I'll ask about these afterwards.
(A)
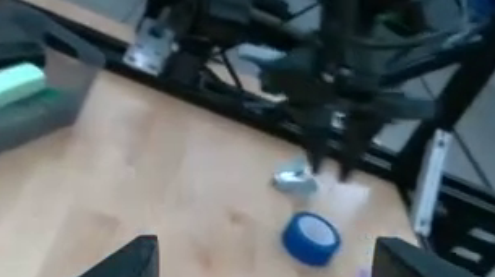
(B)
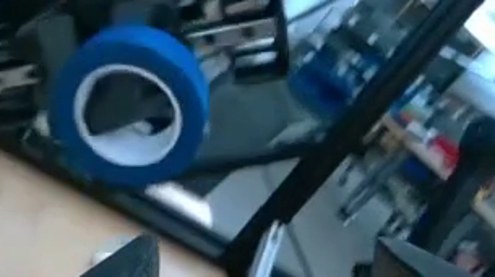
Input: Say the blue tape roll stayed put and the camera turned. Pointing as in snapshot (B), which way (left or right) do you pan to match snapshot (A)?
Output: left
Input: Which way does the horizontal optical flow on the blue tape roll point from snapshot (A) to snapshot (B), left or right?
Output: left
